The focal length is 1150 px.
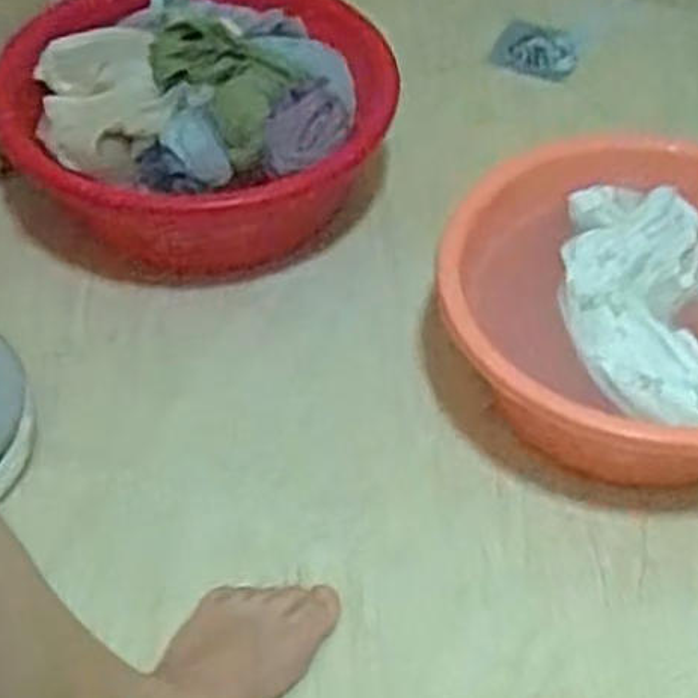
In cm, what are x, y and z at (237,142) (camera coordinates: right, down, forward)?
(-10.0, -18.6, 105.1)

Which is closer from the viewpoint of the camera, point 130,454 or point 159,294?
point 130,454

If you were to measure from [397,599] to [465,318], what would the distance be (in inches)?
8.57

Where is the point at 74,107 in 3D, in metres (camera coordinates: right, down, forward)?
(-0.254, -0.223, 1.085)

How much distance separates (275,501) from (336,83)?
0.413m

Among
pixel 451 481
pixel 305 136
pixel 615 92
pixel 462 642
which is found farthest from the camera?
pixel 615 92

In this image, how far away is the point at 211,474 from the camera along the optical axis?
3.075 ft

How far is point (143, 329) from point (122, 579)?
11.72 inches

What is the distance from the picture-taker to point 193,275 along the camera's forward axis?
110.7cm

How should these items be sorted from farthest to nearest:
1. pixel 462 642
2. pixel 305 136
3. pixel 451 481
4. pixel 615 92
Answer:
pixel 615 92 → pixel 305 136 → pixel 451 481 → pixel 462 642

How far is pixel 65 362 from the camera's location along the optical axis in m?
1.078

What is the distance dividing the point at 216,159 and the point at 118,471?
11.54 inches

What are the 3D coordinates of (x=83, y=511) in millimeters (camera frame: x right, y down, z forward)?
(-212, 130, 921)

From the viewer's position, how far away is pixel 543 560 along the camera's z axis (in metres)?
0.871

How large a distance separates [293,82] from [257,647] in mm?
551

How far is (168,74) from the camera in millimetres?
1106

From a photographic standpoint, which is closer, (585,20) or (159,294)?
(159,294)

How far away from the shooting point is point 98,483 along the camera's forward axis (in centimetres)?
94.5

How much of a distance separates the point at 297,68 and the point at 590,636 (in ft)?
1.970

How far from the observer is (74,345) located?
3.562 feet

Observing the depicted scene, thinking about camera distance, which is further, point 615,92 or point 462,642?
point 615,92

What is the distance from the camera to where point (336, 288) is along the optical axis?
1086 mm

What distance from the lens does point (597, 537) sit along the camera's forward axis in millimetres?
888
